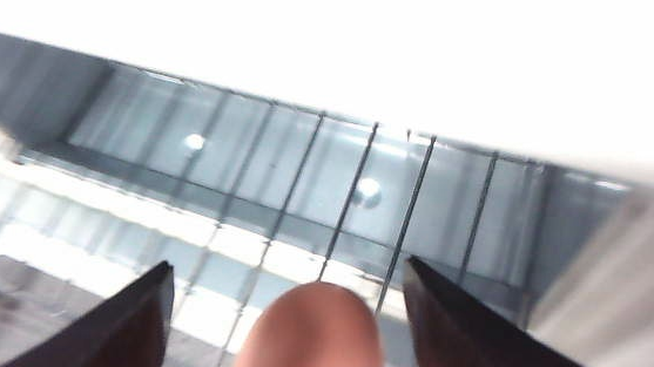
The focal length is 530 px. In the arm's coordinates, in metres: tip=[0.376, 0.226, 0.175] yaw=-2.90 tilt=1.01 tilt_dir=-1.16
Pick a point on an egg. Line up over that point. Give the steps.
Egg: pixel (308, 365)
Where the gripper would land: (314, 312)
Error right in the image ≈ -0.001 m
Error up in the image ≈ -0.014 m
Image right, in the arm's axes = (cos(yaw), sin(yaw)) = (cos(-2.90), sin(-2.90)) = (-0.971, -0.239)
Image up, in the arm's axes = (-sin(yaw), cos(yaw)) = (0.239, -0.971)
Move = error right × image right + error up × image up = -0.001 × (-0.971, -0.239) + (-0.014) × (0.239, -0.971) = (-0.002, 0.014) m
Target = tip + move = (0.376, 0.226) + (-0.002, 0.014) = (0.374, 0.240) m
Distance to move = √((-0.002)² + 0.014²) = 0.014 m
Lined up before the move (within 0.02 m)? 0.014 < 0.02, so yes
